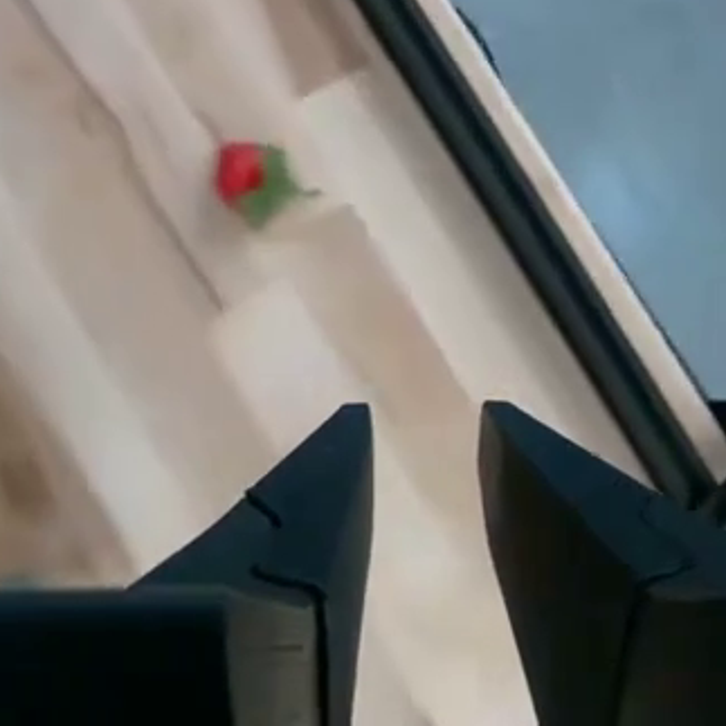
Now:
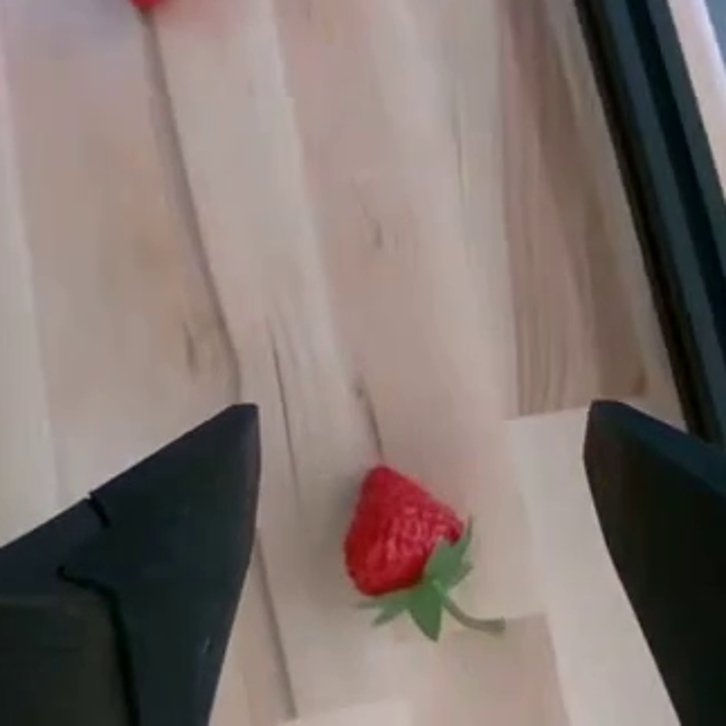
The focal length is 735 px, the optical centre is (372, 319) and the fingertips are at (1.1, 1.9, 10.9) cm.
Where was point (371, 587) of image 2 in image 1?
[233, 195]
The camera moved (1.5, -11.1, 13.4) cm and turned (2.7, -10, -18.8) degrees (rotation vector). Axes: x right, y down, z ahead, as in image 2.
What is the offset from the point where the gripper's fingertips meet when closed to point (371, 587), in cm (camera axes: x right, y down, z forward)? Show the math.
Match in image 1: (233, 195)
Lens distortion: small
Without the rotation = (233, 195) rotated by (-2.7, 10, 18.8) degrees = (402, 215)
Disparity in y = 215 - 587 = -372 px
Pixels from centre = 215 - 319 = -104 px
Depth = (focal length · move down - pixels from centre · move ahead) / disparity = (735 · (-11.1) - (-104) · 13.4) / (-372) = (-8158.5 - (-1393.6)) / (-372) = -6764.9 / (-372) = 18.2 cm
Right of the camera = (x - centre x) · depth / focal length = (371 - 372) · 18.2 / 735 = 0.0 cm
Down from the camera = (y - centre y) · depth / focal length = (587 - 319) · 18.2 / 735 = 6.6 cm
Offset = (right, down, depth) - fingertips = (0.0, 6.6, 18.2) - (1.1, 1.9, 10.9) = (-1.1, 4.7, 7.3) cm
Between the fingers? no
